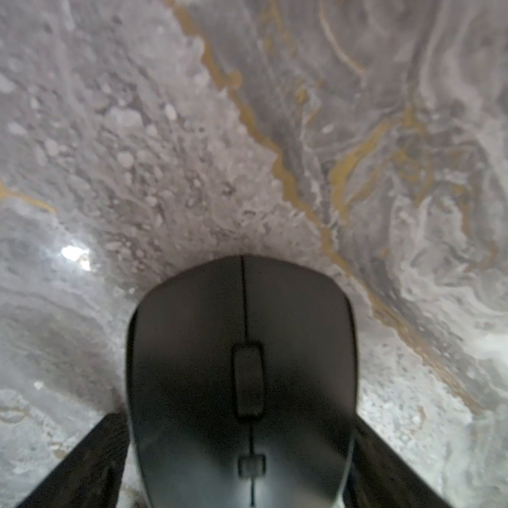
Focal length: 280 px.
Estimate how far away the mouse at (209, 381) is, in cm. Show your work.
True size ≈ 5.4 cm
Opposite edges: (125, 381), (357, 381)
Size in pixels = 357 - 125 = 232 px
Distance = focal length * true size / size in pixels = 280 * 5.4 / 232 = 6.5 cm
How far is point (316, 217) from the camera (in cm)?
7.0
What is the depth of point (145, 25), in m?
0.050
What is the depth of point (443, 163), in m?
0.066
